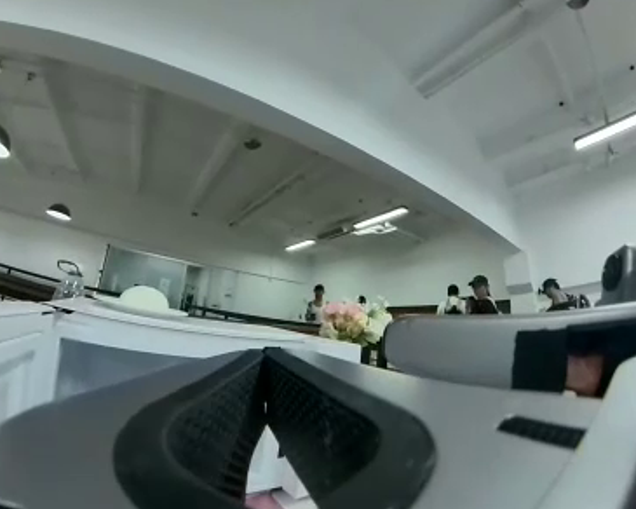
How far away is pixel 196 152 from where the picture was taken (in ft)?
11.504

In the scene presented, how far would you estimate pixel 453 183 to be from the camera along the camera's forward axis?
8.373ft

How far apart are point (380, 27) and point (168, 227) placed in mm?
4857

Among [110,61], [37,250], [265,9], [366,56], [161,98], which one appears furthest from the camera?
[37,250]

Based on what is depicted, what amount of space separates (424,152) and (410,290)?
3239 millimetres

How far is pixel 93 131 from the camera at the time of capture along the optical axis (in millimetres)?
2773

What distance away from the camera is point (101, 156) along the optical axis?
332.8cm

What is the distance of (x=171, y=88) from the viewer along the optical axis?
1.103 metres

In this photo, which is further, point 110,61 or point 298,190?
point 298,190

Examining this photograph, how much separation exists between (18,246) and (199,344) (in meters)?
5.927

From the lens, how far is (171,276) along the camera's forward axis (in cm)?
468.6

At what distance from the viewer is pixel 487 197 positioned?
10.183 feet

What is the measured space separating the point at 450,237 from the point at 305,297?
3.136 meters

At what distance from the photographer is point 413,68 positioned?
2438mm

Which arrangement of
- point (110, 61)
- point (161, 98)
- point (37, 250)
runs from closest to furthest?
1. point (110, 61)
2. point (161, 98)
3. point (37, 250)

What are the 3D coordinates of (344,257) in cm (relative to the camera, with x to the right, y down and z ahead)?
(58.9, 6.3, 603.3)

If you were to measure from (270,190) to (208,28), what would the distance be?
3355mm

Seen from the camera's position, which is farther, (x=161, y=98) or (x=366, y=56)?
(x=161, y=98)

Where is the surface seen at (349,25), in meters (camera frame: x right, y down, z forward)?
(0.418, -2.162, 2.005)

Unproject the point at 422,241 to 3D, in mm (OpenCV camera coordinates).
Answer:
(2033, -220, 5147)

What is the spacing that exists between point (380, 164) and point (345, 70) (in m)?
0.859

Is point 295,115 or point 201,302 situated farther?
point 201,302

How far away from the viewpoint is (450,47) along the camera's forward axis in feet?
7.032
